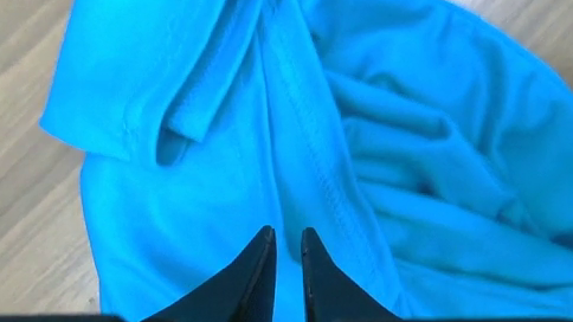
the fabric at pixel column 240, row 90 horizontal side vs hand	left
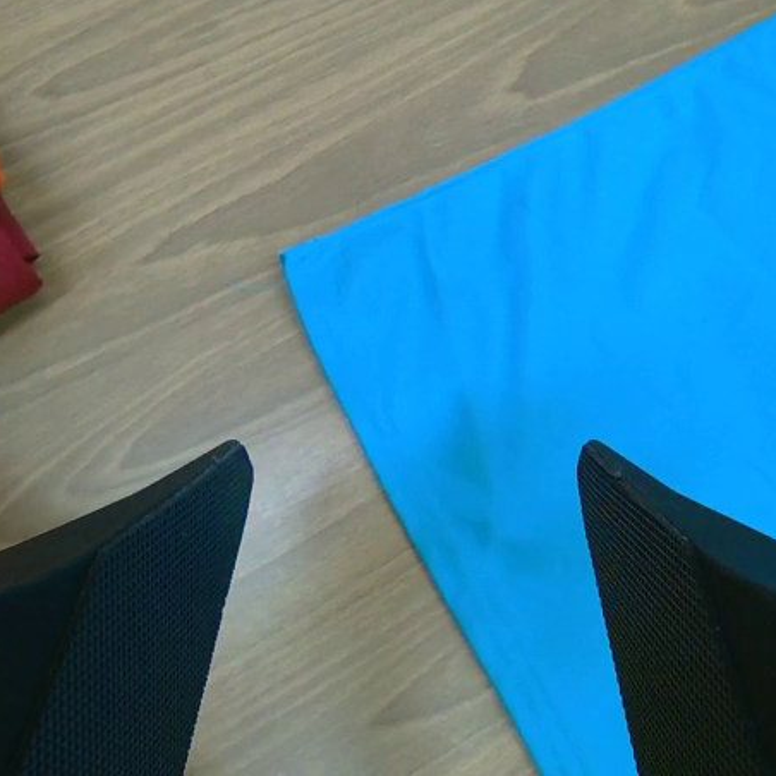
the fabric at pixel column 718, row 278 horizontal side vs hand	right
